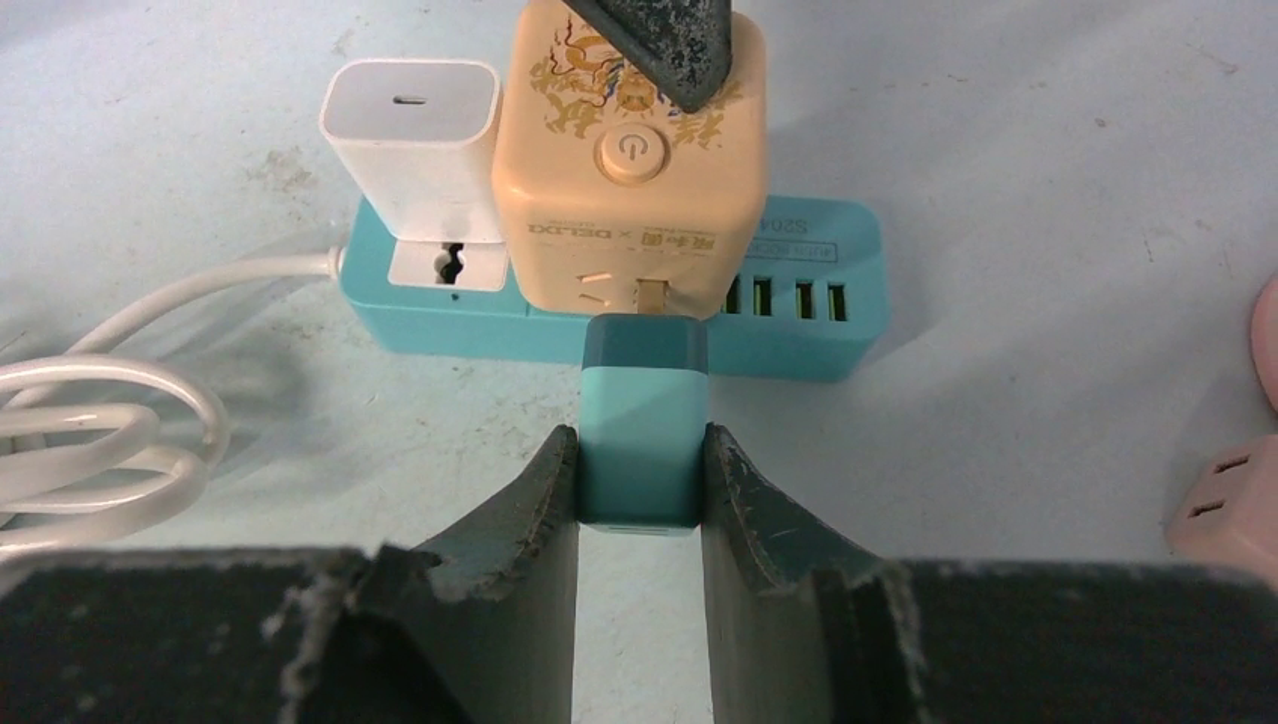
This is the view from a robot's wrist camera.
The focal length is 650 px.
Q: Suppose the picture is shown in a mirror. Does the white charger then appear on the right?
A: Yes.
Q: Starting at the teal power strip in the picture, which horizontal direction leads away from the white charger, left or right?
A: Right.
